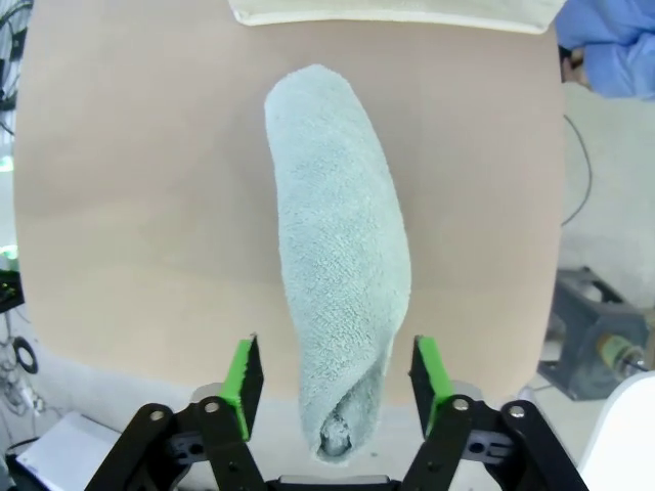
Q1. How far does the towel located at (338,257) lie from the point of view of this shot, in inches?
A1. 6.1 inches

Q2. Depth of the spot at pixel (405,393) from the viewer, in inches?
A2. 13.0 inches

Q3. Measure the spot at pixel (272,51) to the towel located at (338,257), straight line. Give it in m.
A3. 0.223 metres

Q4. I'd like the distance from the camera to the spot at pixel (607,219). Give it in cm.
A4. 111.0 centimetres

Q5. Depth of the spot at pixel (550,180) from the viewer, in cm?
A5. 27.7 centimetres

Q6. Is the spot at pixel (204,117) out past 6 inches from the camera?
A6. yes

